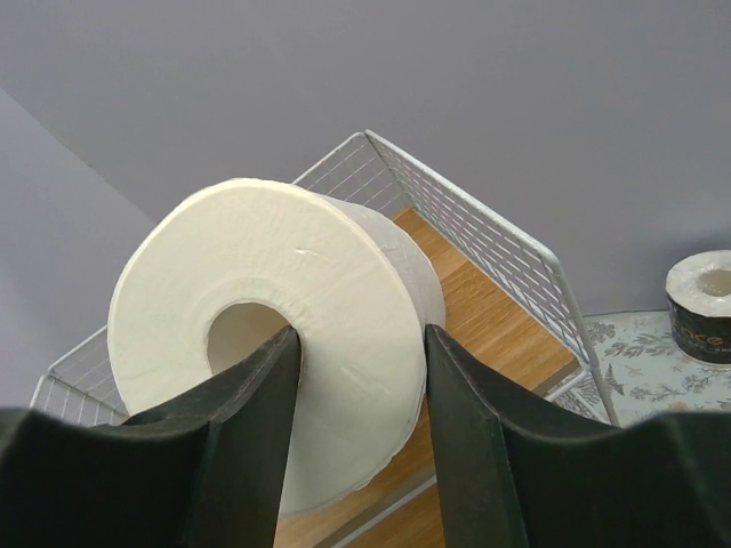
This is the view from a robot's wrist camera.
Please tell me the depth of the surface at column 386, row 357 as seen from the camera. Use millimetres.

It's roughly 135 mm from the lens.

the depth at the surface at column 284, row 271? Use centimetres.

14 cm.

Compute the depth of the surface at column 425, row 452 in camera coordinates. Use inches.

Roughly 8 in.

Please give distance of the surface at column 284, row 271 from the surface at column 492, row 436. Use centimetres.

The distance is about 8 cm.

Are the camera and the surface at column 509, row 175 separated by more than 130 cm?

no

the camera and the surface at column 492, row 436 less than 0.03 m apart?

no

